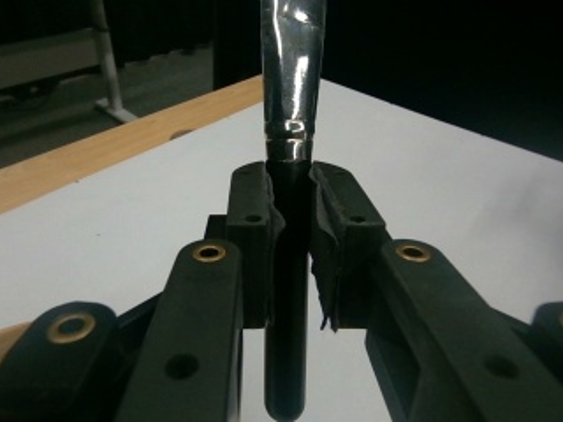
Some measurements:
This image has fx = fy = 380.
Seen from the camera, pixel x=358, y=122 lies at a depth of 50 cm.
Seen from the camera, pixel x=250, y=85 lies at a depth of 61 cm.
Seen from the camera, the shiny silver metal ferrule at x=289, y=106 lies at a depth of 9 cm.
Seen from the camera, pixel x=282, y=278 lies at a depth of 10 cm.
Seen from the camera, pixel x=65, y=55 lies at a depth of 148 cm.
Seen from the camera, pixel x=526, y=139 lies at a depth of 70 cm.
